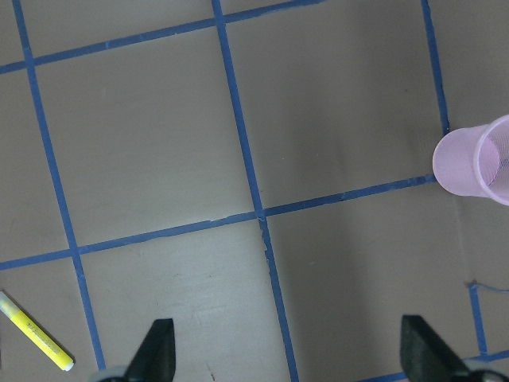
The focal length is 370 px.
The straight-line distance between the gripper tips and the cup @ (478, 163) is twenty-nine centimetres.
